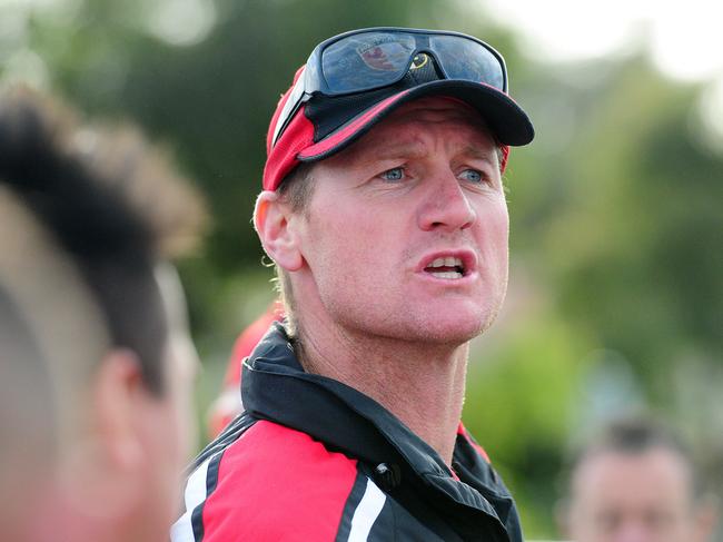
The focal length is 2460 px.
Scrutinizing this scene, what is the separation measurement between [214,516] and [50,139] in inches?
77.8

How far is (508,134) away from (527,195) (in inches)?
2204

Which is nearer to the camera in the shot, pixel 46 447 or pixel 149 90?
pixel 46 447

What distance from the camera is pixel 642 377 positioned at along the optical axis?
69750 mm

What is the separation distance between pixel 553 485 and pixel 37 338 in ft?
126

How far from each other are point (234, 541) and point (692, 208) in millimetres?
73177

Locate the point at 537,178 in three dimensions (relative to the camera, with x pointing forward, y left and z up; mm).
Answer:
(79437, -5698, 2984)

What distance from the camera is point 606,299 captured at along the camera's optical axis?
2950 inches

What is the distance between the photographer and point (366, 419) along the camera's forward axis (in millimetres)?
5973

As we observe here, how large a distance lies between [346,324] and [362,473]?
2.14 ft

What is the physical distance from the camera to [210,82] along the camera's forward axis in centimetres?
4547

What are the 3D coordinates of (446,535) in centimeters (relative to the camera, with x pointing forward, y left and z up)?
(587, -20, -63)

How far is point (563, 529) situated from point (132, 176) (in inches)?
375

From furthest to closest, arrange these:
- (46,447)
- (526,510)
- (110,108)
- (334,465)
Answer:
(110,108), (526,510), (334,465), (46,447)

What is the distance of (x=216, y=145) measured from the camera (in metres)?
44.4

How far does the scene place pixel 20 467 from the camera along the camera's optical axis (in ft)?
11.2

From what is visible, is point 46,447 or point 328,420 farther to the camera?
point 328,420

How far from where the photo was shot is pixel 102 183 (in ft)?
12.6

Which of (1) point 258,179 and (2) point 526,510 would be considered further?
(1) point 258,179

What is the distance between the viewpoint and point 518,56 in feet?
174

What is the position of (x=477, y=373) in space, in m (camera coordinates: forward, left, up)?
(41.28, -1.95, -1.72)

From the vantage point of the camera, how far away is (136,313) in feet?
12.5

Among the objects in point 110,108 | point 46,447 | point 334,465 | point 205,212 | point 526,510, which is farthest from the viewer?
point 110,108
